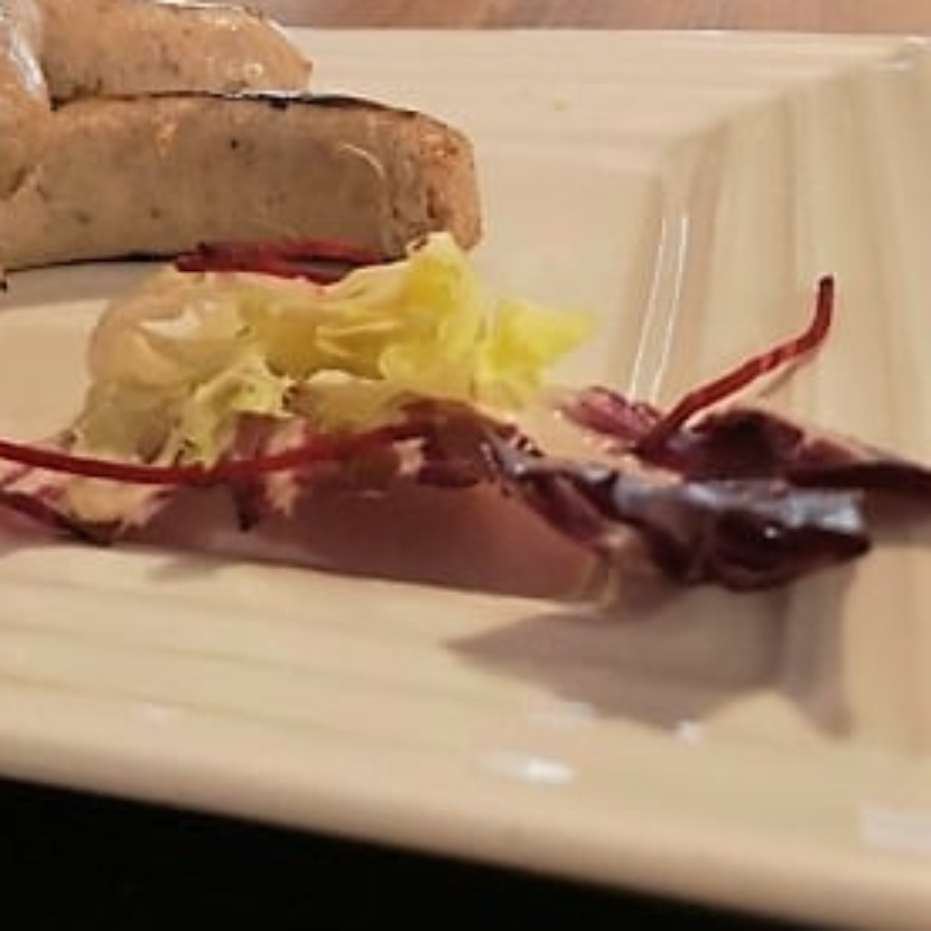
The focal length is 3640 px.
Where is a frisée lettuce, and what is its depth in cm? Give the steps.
Location: (307, 351)
Endpoints: (92, 378), (583, 317)
Apparent size = √((583 - 92)² + (378 - 317)²) = 495 px
True size ≈ 5.7 cm
Distance = focal length · true size / apparent size = 3640 · 5.7 / 495 = 41.9 cm
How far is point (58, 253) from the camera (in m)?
0.50
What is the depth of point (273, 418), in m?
0.41
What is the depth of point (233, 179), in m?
0.49
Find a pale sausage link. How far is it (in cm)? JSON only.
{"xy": [75, 210], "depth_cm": 49.5}
